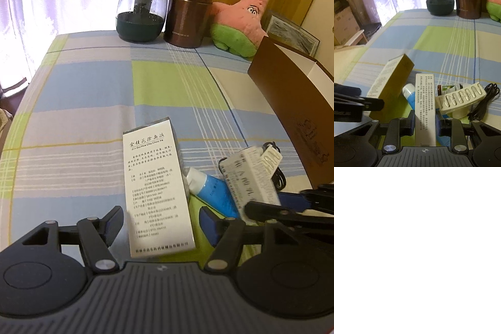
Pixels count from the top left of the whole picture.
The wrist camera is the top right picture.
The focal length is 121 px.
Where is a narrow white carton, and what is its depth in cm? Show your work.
Position in the image: (425, 110)
Opposite edges: (414, 110), (435, 109)
Size in the image = sqrt((435 - 414)^2 + (110 - 109)^2) = 21 px
True size ≈ 2.3 cm
Distance from the camera = focal length * true size / size in the image = 121 * 2.3 / 21 = 13.3 cm
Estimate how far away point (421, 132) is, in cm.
12.1
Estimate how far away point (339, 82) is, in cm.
30.6
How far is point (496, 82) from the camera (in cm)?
23.1
